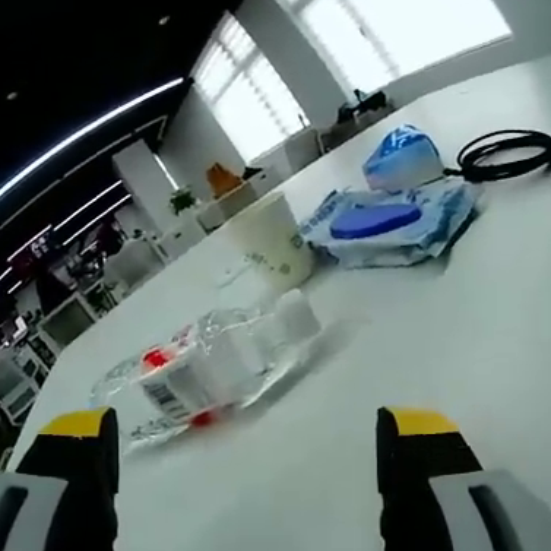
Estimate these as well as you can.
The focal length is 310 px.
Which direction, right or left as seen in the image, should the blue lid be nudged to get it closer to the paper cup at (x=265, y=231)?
left
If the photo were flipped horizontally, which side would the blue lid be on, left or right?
left
